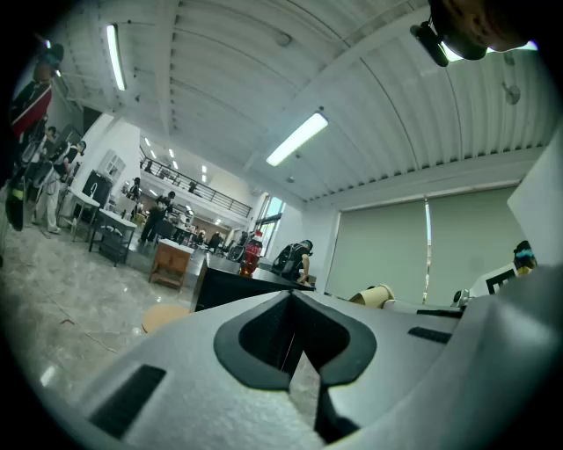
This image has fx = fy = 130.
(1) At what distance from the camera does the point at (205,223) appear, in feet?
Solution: About 14.4 feet
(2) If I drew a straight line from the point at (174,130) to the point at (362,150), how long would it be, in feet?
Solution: About 11.5 feet
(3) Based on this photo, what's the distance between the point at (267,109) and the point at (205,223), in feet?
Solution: About 13.9 feet
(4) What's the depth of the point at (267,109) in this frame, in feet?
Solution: About 4.6 feet
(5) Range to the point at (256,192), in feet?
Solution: About 15.5 feet
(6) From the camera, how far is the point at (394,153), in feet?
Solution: About 4.6 feet
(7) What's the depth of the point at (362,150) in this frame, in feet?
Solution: About 5.2 feet
